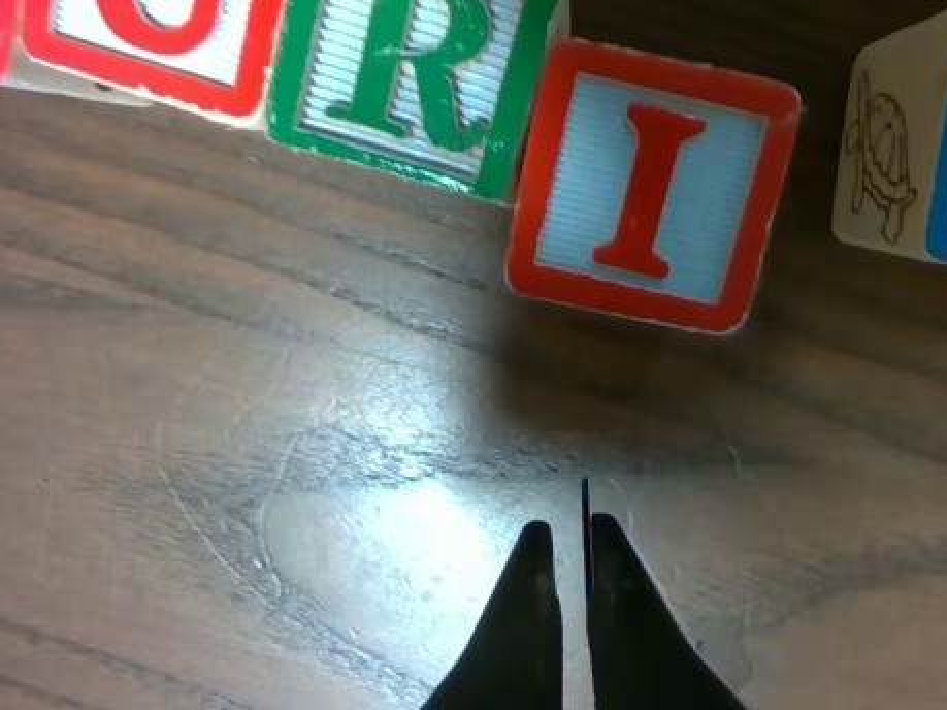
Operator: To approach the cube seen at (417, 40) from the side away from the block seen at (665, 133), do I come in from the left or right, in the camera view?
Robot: Left
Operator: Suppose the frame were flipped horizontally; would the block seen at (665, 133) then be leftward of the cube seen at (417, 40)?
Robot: Yes
